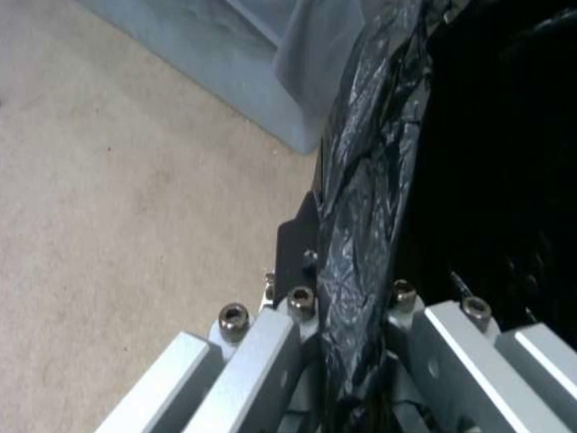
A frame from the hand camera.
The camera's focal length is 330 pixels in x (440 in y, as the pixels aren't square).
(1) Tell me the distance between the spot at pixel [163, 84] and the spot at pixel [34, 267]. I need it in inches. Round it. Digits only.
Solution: 17
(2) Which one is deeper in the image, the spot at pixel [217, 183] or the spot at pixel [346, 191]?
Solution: spot at pixel [217, 183]
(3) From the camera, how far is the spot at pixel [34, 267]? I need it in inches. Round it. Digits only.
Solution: 23
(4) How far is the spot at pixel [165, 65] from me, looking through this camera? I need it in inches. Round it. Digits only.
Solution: 34
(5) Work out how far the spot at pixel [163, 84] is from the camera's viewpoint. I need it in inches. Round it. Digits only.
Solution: 33
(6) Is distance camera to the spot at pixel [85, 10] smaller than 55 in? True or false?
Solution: true
